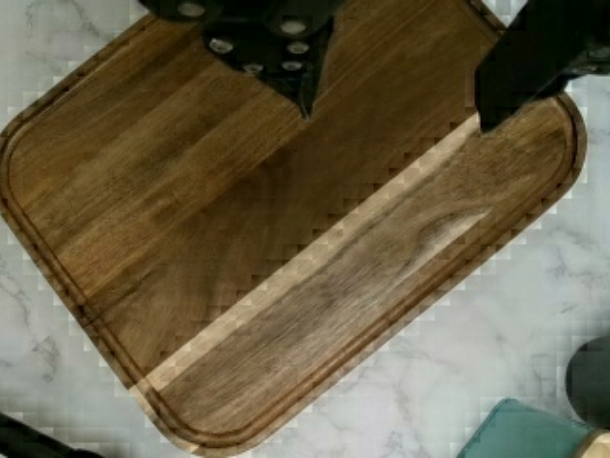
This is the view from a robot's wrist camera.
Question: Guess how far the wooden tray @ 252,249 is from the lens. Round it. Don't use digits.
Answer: Forty-four centimetres.

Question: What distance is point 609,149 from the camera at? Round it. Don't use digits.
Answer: Forty-seven centimetres.

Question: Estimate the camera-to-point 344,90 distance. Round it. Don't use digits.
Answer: Forty-six centimetres.

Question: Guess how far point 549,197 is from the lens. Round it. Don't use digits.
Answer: Forty-five centimetres.

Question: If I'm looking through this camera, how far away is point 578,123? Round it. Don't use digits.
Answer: Forty-six centimetres.

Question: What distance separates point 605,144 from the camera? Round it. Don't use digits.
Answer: Forty-seven centimetres.

